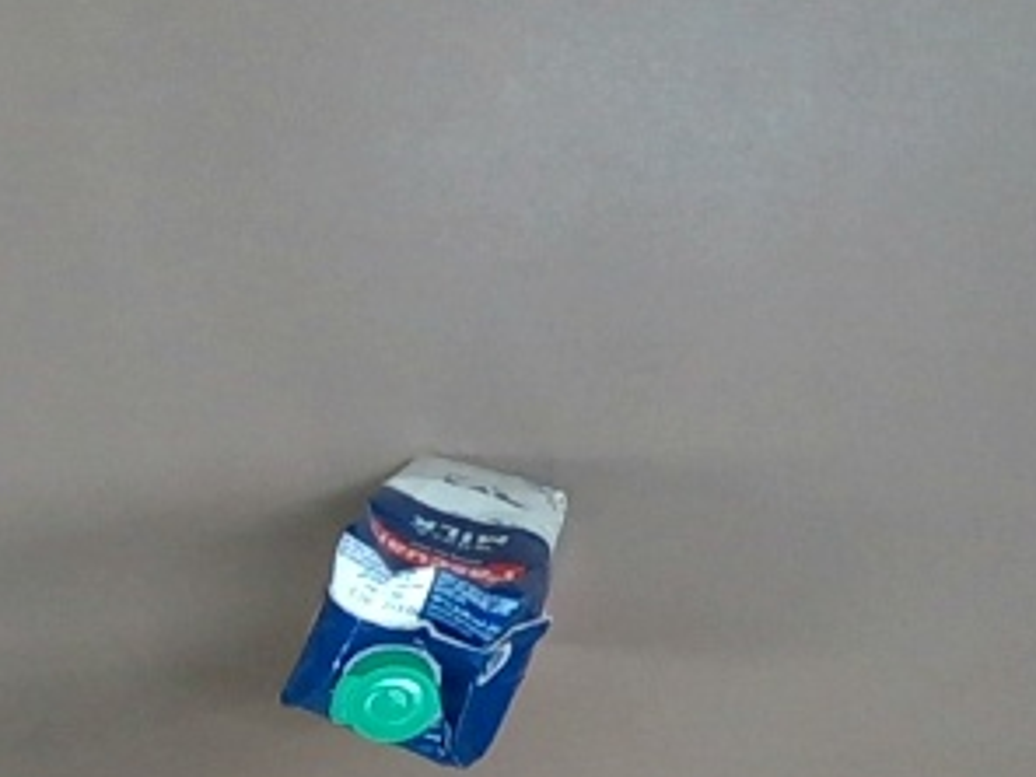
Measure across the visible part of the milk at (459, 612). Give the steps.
Physical size ≈ 7.6 cm
Endpoints: (332, 565), (538, 642)
Size in the image = sqrt((538 - 332)^2 + (642 - 565)^2) = 220 px
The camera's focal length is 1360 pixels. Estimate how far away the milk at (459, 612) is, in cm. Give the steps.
Depth = focal length * physical size / size in the image = 1360 * 7.6 / 220 = 47.0 cm
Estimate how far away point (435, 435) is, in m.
0.626
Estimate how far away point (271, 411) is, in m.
0.627
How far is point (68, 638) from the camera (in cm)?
64.5
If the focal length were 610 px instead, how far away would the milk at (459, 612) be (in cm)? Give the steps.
Depth = focal length * physical size / size in the image = 610 * 7.6 / 220 = 21.1 cm
